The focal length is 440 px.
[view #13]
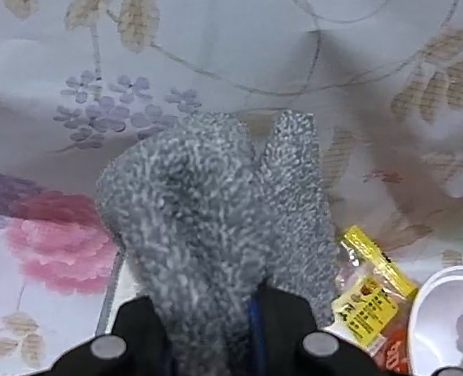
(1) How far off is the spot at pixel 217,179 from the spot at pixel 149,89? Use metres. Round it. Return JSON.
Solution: {"value_m": 0.11}
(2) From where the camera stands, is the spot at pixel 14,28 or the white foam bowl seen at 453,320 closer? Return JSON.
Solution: {"value": "spot at pixel 14,28"}
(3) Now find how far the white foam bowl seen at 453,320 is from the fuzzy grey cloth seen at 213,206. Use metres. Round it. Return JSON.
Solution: {"value_m": 0.28}
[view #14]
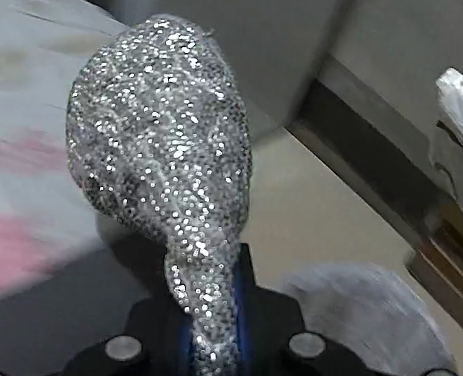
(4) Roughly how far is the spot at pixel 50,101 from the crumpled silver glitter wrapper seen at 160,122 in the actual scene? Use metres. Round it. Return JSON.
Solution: {"value_m": 0.16}
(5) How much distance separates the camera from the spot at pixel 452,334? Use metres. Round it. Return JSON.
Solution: {"value_m": 0.83}
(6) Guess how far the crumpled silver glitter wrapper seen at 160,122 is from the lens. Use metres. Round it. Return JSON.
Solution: {"value_m": 0.11}
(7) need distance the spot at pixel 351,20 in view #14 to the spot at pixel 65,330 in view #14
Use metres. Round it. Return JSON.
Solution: {"value_m": 0.97}
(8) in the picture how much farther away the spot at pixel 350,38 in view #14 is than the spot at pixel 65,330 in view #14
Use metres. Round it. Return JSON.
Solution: {"value_m": 0.80}
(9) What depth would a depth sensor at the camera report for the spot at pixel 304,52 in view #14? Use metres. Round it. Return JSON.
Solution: {"value_m": 0.90}
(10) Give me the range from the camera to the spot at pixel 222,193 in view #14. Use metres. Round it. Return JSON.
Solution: {"value_m": 0.11}
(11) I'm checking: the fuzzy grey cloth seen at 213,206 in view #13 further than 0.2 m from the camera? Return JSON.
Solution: {"value": false}
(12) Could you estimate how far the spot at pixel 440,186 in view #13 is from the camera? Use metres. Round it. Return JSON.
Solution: {"value_m": 0.28}
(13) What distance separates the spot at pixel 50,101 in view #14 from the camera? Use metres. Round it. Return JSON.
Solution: {"value_m": 0.24}
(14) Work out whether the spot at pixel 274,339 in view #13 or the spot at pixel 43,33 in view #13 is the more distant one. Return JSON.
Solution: {"value": "spot at pixel 43,33 in view #13"}
